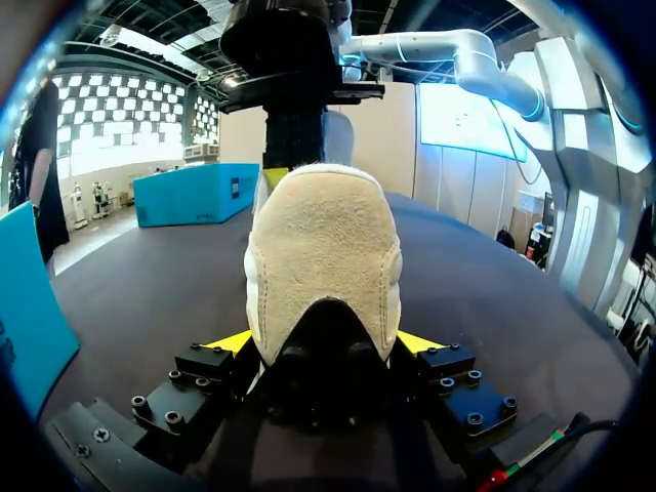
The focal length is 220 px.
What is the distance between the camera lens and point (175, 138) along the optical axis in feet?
14.675

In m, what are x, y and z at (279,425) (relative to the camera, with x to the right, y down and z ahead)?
(-0.024, 0.091, 0.084)

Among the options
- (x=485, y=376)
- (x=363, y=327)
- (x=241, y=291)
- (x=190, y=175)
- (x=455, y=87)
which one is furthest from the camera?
(x=455, y=87)

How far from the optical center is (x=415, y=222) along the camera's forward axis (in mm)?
492

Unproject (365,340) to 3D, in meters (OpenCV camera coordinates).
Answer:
(0.014, 0.032, 0.072)

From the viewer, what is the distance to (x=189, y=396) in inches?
1.85

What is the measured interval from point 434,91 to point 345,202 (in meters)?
2.268

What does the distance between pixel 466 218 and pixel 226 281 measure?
8.954ft

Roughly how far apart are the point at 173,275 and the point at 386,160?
2226mm

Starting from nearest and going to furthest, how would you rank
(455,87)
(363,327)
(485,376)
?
(363,327) → (485,376) → (455,87)

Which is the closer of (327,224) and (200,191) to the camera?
(327,224)

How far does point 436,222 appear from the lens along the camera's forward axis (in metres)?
0.503

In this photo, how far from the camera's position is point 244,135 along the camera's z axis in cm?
228.2

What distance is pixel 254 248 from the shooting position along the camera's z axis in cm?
8.1

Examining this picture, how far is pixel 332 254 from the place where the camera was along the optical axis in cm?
7.8

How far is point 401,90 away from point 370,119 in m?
0.495

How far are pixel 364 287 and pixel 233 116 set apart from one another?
2978 millimetres

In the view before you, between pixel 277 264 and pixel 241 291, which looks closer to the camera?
pixel 277 264

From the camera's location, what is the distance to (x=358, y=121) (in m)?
1.961

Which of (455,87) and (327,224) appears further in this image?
(455,87)

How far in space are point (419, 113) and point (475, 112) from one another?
0.619m

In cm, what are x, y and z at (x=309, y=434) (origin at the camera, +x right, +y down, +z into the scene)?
(-0.8, 8.8, 7.6)

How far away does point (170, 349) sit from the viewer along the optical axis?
0.125 meters
